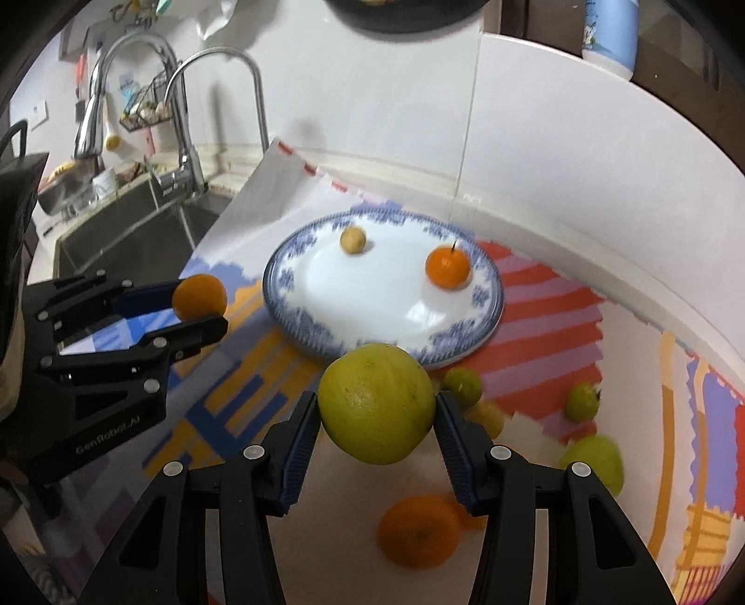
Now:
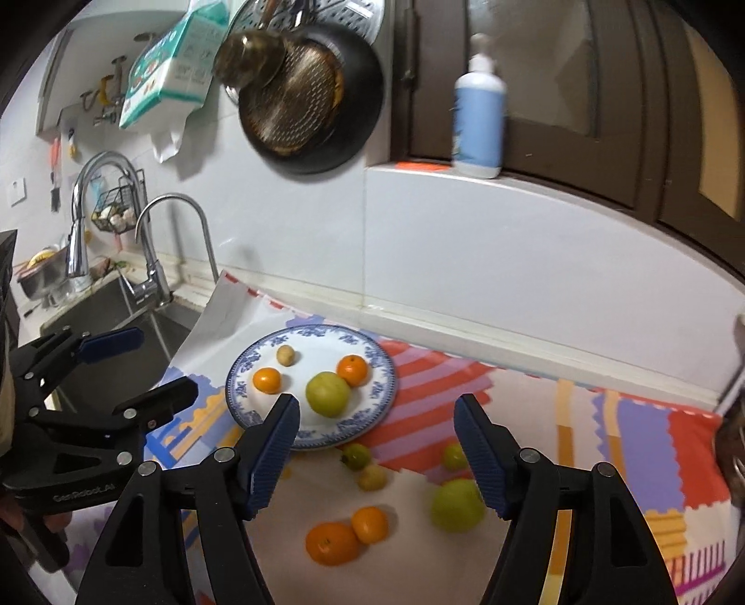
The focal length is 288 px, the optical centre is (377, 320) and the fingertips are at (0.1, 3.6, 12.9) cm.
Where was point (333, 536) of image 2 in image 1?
[431, 524]
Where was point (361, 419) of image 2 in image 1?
[463, 334]
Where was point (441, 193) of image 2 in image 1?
[569, 78]
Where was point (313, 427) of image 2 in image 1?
[392, 339]
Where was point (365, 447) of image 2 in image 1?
[473, 374]
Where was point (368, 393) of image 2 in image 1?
[469, 301]
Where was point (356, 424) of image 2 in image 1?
[456, 340]
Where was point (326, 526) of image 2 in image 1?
[418, 504]
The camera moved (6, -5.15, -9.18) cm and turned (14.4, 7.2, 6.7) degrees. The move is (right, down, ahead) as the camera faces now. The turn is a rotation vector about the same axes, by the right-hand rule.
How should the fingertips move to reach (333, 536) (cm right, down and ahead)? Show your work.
Same point in image 1: (431, 524)
Lens distortion: too large to triangulate
Estimated depth ≈ 17.5 cm
Right of the camera ≈ -3.4 cm
Down from the camera ≈ 16.8 cm
Offset = (right, down, depth) - fingertips = (-3.4, 16.8, 17.5) - (0.1, 3.6, 12.9) = (-3.5, 13.2, 4.6) cm
Between the fingers? no
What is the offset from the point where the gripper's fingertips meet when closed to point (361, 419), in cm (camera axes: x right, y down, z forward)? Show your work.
Same point in image 1: (463, 334)
Lens distortion: small
Corrected for the turn = (463, 334) rotated by (-14.4, -7.2, -6.7) degrees = (433, 399)
Parallax in x = 433 - 361 = 72 px
Pixels from centre = 433 - 377 = 56 px
Depth = (focal length · move right - pixels from centre · move ahead) / parallax = (288 · 6 - 56 · (-9.18)) / 72 = (1728 - (-514.08)) / 72 = 2242.08 / 72 = 31.1 cm
Right of the camera ≈ -1.7 cm
Down from the camera ≈ 11.2 cm
Offset = (right, down, depth) - fingertips = (-1.7, 11.2, 31.1) - (0.1, 3.6, 12.9) = (-1.8, 7.6, 18.2) cm
Between the fingers? no
